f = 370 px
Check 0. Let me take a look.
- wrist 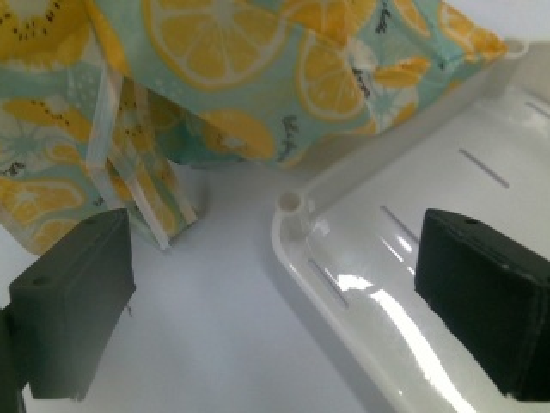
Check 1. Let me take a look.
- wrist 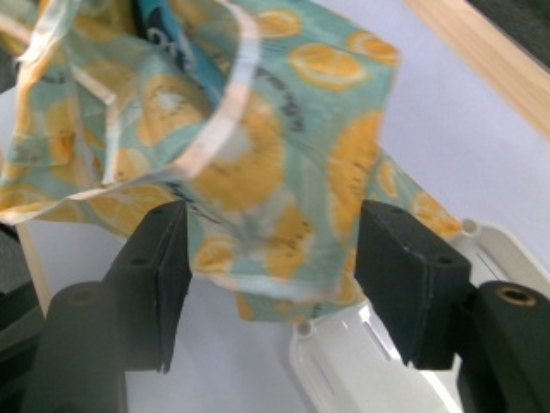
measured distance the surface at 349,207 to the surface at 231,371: 25.2 centimeters
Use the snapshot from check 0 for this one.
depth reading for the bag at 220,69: 13.9 centimeters
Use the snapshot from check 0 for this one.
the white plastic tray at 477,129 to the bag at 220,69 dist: 18.5 centimeters
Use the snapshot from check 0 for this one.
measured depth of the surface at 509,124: 24.8 centimeters
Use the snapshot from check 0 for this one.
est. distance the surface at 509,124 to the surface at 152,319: 25.5 centimeters
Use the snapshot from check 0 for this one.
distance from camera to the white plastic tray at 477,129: 25.0 centimeters
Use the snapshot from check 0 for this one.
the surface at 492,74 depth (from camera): 24.0 centimeters
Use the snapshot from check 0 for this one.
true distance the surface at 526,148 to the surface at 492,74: 5.0 centimeters
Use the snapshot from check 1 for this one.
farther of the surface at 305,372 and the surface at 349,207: the surface at 305,372
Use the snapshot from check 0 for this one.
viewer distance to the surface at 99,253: 7.4 centimeters
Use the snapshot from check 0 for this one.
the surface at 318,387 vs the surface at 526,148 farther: the surface at 526,148
